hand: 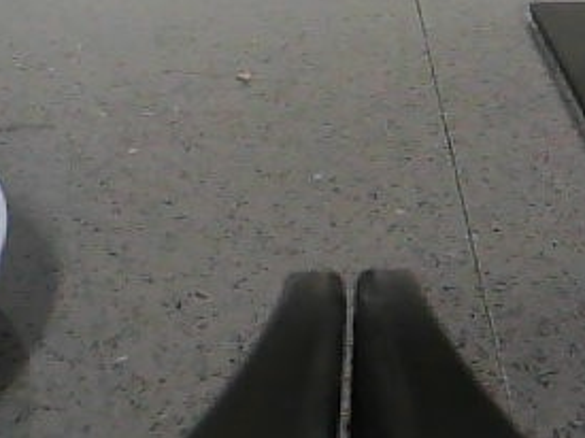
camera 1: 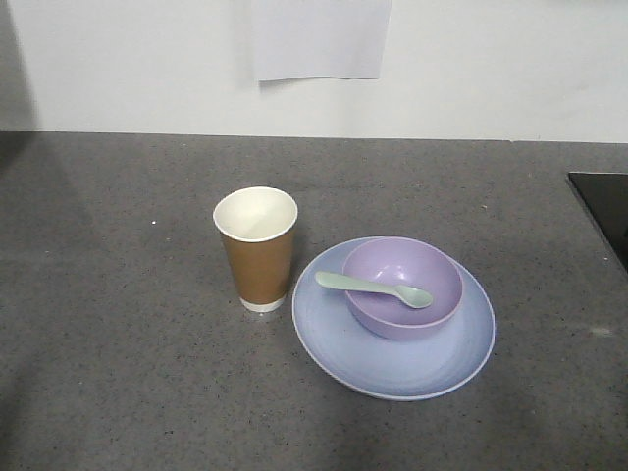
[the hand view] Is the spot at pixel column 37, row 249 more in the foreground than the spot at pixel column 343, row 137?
yep
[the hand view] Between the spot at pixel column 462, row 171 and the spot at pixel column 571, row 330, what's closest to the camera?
the spot at pixel column 571, row 330
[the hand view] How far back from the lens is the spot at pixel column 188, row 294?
around 33.8 centimeters
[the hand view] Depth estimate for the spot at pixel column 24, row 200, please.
around 39.9 centimeters
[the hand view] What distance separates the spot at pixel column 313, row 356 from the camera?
around 9.7 centimeters
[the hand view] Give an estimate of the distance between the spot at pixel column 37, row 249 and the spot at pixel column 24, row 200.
around 3.8 centimeters
